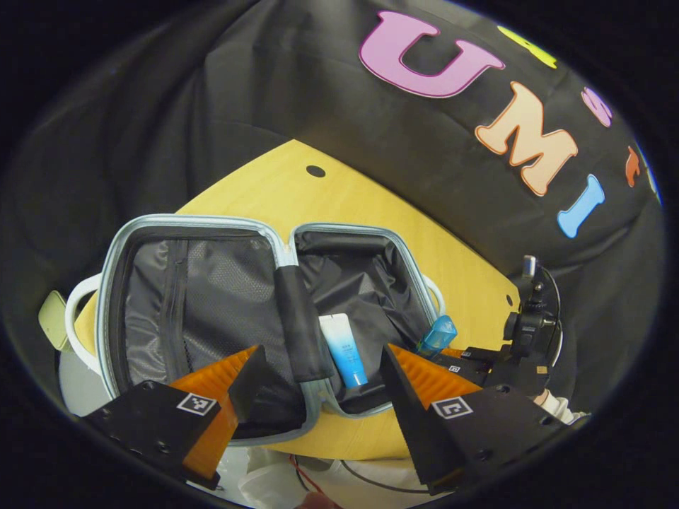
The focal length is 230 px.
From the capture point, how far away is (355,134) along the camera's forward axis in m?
0.55

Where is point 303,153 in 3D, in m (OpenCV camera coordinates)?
(-0.104, -0.337, 0.601)

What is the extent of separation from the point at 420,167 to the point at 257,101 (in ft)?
1.77

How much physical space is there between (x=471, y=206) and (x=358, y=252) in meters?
0.45

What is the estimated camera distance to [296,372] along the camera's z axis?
20.5 cm

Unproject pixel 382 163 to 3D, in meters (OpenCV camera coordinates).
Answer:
(0.127, -0.302, 0.608)

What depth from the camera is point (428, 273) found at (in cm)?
52.3

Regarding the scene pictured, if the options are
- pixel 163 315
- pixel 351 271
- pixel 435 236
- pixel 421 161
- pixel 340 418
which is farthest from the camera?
pixel 435 236

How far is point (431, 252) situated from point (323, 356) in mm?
468

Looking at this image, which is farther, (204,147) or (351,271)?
(204,147)

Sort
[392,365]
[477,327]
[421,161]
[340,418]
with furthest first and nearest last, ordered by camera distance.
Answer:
[421,161] → [477,327] → [340,418] → [392,365]

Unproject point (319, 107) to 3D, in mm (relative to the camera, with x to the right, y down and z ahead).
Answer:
(-49, -465, 503)

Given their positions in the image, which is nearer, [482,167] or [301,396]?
[301,396]

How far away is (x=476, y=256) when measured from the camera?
0.72 meters

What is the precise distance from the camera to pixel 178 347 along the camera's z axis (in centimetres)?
17.3

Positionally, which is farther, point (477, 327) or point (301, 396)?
point (477, 327)

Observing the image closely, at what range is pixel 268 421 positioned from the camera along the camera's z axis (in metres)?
0.17

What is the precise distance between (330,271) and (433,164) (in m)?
0.46

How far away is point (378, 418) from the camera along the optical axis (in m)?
0.25

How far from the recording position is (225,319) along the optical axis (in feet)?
0.72

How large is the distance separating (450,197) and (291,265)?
0.57 meters

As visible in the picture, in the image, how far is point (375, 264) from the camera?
0.44m

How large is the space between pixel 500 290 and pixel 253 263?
83.0 cm
